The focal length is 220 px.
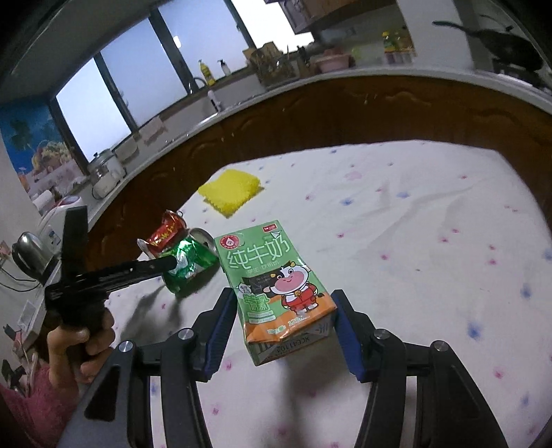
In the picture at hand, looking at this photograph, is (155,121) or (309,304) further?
(155,121)

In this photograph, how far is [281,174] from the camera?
1.284 feet

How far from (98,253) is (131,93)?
1559 mm

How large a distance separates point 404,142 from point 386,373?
1.276 feet

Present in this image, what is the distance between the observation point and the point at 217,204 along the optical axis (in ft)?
1.211

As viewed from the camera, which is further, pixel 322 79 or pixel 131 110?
pixel 131 110

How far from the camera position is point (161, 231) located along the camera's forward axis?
36.3 cm

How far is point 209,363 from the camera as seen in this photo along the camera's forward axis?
63 millimetres

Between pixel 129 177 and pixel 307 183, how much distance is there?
4.170 ft

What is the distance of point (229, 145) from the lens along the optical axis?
4.045 feet

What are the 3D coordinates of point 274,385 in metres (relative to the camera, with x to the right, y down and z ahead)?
(-0.002, 0.123, 0.131)

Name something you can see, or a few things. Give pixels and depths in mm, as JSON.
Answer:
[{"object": "green milk carton", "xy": [277, 291], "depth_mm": 108}]

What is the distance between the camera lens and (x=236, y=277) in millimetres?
117

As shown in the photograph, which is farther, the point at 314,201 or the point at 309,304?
the point at 314,201

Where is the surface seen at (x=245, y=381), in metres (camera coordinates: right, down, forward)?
(-0.026, 0.128, 0.140)

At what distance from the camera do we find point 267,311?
0.100m

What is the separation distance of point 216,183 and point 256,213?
0.162m

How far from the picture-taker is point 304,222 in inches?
10.36
